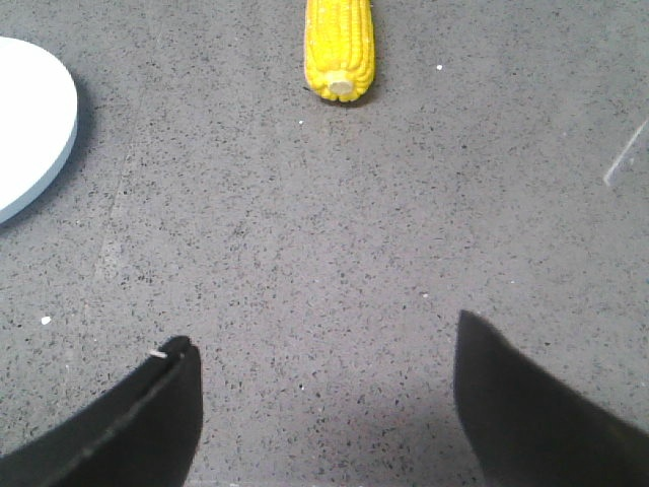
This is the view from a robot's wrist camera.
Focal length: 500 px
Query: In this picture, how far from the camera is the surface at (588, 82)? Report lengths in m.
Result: I'd estimate 0.386 metres.
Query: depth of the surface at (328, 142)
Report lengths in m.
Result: I'd estimate 0.356 metres.
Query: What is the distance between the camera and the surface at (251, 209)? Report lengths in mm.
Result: The camera is 327 millimetres from the surface at (251, 209).
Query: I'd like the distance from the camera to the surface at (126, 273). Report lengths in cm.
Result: Somewhere near 30.3 centimetres.
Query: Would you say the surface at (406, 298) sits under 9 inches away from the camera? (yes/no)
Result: No.
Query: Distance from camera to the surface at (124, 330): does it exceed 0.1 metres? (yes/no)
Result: Yes.
